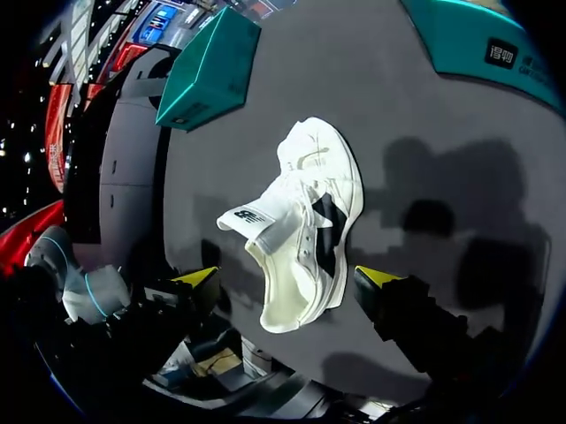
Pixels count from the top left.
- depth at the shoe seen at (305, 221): 7.3 inches
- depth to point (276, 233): 6.1 inches
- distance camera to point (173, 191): 27.2 inches
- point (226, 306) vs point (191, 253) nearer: point (226, 306)
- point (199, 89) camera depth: 12.4 inches
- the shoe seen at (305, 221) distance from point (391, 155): 5.9 inches
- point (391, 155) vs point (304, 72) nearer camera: point (391, 155)
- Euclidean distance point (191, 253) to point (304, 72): 25.0 inches
